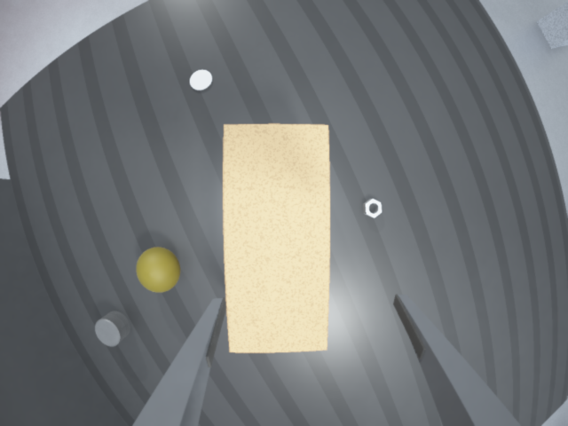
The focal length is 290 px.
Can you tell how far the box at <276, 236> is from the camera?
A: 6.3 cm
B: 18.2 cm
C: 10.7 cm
B
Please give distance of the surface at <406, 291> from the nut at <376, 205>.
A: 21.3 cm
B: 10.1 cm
B
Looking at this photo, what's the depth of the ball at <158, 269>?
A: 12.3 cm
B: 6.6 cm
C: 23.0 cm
C
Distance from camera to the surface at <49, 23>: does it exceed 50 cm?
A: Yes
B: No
A
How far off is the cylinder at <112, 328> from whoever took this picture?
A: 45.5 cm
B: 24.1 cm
B
